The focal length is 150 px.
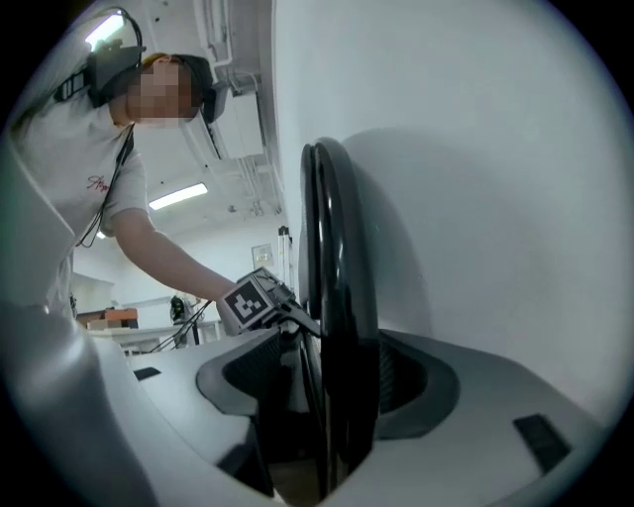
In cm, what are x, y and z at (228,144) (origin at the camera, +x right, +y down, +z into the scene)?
(-120.3, -144.9, 152.9)

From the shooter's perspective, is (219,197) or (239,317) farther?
(219,197)

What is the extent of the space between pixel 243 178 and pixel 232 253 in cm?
169.9

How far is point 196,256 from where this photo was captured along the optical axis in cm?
312.6

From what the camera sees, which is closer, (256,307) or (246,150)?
(256,307)

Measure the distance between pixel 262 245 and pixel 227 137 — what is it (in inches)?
89.25

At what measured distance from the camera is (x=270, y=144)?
6.372ft

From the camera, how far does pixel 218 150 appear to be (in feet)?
5.181

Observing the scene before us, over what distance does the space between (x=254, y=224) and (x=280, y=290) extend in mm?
3579

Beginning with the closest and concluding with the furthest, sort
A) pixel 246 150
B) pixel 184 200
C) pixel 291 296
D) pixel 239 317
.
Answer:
pixel 239 317 → pixel 291 296 → pixel 246 150 → pixel 184 200

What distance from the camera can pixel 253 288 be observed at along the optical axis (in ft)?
0.658

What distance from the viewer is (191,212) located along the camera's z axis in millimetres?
2858

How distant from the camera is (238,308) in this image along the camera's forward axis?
0.624 feet

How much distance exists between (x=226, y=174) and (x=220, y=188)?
392mm

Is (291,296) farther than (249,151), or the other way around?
(249,151)

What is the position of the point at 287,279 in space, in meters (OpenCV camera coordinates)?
(-0.452, 0.364, 2.073)

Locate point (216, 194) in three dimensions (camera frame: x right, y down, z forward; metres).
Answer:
(-2.210, -1.274, 2.715)

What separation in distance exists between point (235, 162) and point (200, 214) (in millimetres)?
1695

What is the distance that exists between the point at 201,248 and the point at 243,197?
170.4 cm

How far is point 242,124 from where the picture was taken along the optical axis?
4.439 ft

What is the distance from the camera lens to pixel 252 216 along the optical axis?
3518mm

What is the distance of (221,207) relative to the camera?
304.2 cm

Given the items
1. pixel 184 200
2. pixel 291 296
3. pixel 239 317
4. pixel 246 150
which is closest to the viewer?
pixel 239 317
